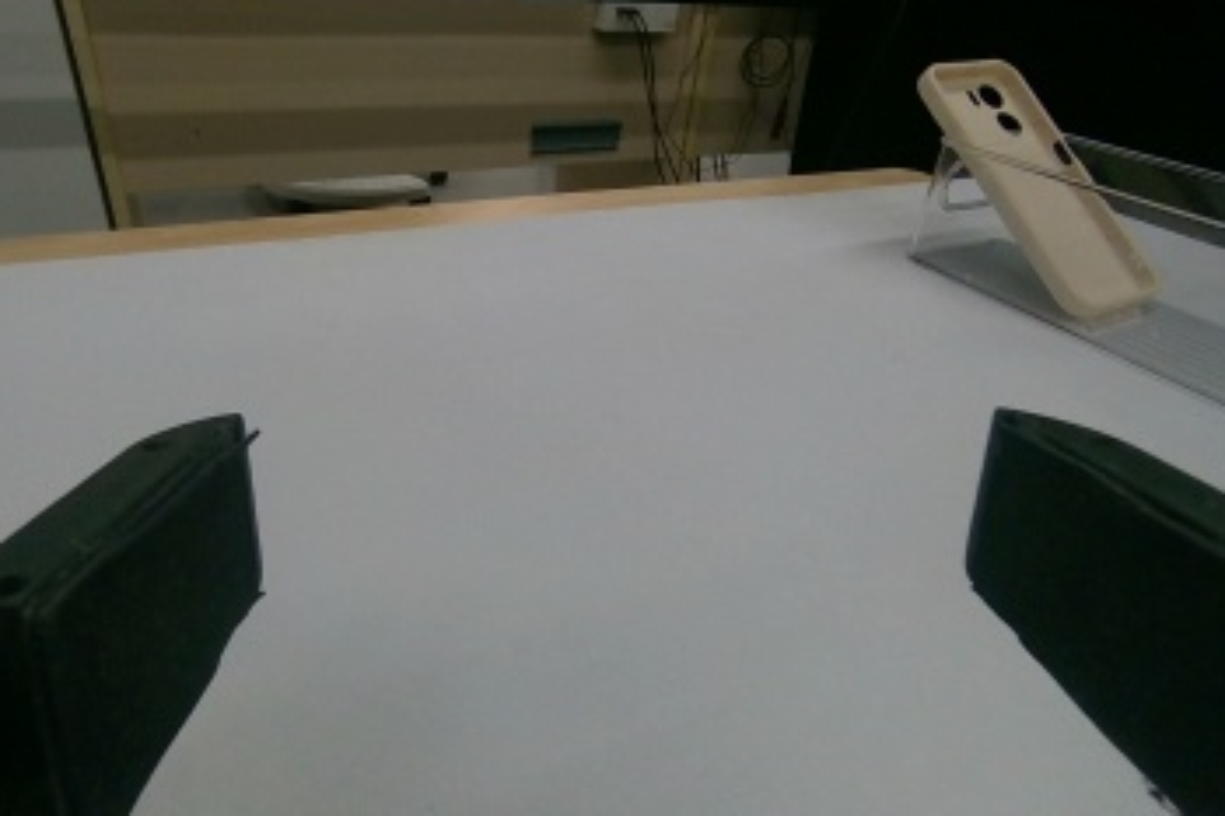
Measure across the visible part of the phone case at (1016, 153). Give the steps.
Physical span ≈ 17.3 cm
Opposite edges: (958, 65), (1121, 310)
Span in the image = sqrt((1121 - 958)^2 + (310 - 65)^2) = 294 px
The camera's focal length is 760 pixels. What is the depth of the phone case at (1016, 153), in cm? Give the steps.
Distance = focal length * physical span / span in the image = 760 * 17.3 / 294 = 44.7 cm
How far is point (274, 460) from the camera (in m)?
0.263
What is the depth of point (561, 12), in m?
1.464
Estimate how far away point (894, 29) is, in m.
1.369
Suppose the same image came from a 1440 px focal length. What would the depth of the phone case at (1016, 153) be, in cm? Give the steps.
Distance = focal length * physical span / span in the image = 1440 * 17.3 / 294 = 84.7 cm
